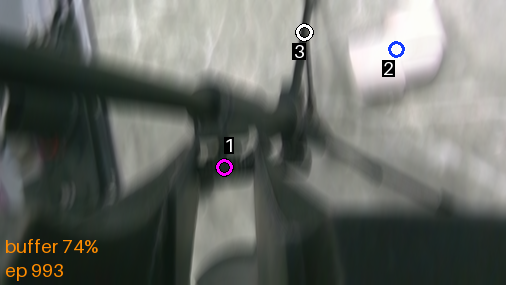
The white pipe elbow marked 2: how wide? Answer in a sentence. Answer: Side to side, the width of the white pipe elbow marked 2 is about 56 mm.
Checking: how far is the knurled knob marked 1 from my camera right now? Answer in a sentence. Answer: The camera's distance to the knurled knob marked 1 comes out to 125 mm.
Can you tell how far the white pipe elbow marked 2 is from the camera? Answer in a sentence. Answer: In camera coordinates, the white pipe elbow marked 2 has a depth of 218 mm.
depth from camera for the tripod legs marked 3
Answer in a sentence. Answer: In camera coordinates, the tripod legs marked 3 has a depth of 267 mm.
